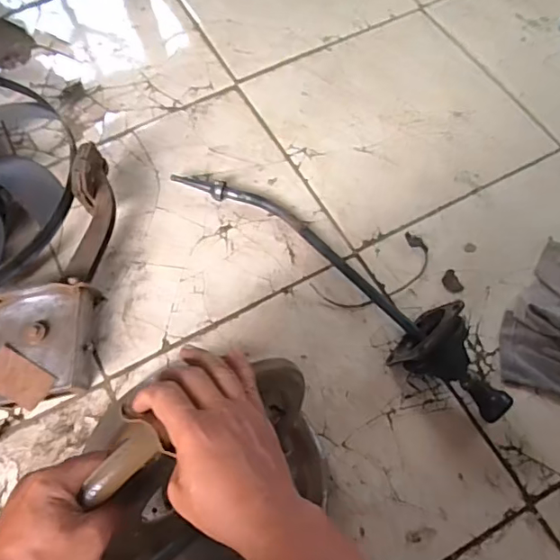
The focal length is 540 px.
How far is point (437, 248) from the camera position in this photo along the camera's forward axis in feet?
2.61

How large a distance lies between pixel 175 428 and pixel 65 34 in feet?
2.98

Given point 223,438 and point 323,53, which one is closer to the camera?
point 223,438

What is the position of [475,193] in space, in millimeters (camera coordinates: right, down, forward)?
(304, -135, 834)

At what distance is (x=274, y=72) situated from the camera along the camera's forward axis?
37.10 inches

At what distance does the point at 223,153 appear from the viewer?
886 mm

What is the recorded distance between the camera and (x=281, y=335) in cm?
75.7

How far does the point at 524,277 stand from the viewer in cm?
76.9

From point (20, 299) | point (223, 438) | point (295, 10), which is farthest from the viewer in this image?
point (295, 10)

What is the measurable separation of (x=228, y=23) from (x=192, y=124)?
232mm

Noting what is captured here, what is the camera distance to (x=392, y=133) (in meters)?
0.88

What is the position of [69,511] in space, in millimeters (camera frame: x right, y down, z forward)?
(-137, 151, 345)

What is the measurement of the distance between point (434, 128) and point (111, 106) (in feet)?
1.81

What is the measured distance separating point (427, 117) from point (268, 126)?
0.26m

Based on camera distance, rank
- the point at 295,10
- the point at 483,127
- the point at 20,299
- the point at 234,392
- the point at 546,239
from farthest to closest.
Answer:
1. the point at 295,10
2. the point at 483,127
3. the point at 546,239
4. the point at 20,299
5. the point at 234,392

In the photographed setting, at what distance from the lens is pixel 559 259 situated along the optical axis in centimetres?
77.2

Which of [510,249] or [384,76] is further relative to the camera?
[384,76]

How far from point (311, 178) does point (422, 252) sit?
210mm

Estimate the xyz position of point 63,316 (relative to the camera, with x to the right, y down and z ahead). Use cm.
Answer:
(-28.1, 4.8, 69.6)

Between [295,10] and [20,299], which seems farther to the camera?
[295,10]

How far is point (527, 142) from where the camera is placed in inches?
34.30

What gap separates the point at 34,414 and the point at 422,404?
52.0cm

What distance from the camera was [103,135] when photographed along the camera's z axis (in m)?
0.91
